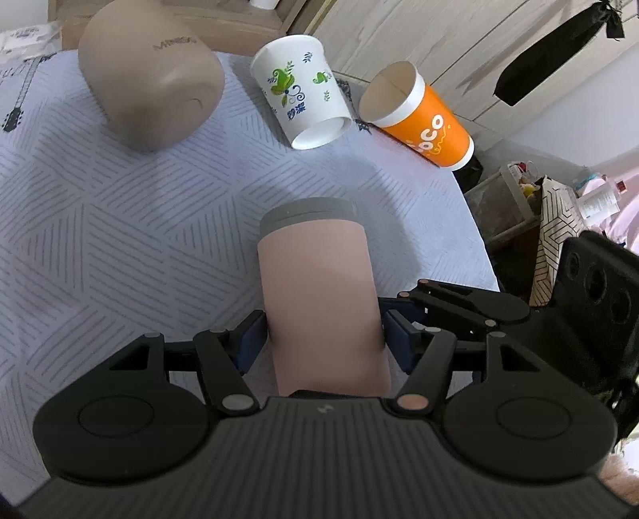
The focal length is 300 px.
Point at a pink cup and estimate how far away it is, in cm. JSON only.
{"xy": [320, 300], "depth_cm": 12.9}
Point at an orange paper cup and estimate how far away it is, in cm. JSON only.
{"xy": [419, 120], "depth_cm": 27.0}
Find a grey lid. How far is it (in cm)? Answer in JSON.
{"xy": [310, 216], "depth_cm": 14.4}
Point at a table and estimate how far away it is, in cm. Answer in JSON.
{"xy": [120, 240], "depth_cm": 14.2}
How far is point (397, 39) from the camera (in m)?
0.507
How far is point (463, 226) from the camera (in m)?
0.338
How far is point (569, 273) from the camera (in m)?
0.128
